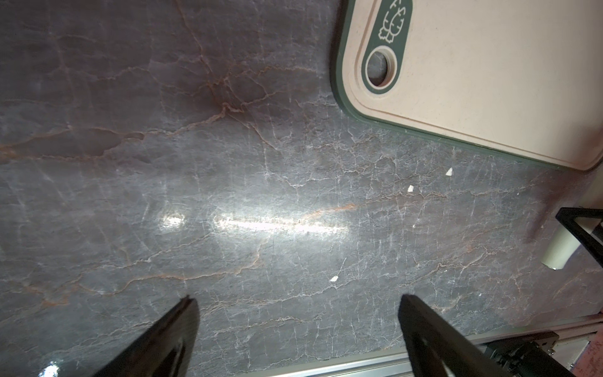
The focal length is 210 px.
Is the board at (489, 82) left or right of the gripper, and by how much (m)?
0.173 m right.
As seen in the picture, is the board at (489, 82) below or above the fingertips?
Above.
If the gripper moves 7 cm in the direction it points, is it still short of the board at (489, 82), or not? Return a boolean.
True
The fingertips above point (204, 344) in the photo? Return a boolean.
True.
